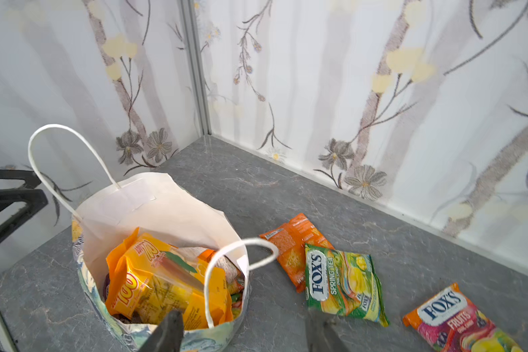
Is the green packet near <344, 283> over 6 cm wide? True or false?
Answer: true
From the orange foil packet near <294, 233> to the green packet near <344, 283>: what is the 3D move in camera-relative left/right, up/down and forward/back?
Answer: right: 7.5 cm, down: 7.7 cm and back: 8.4 cm
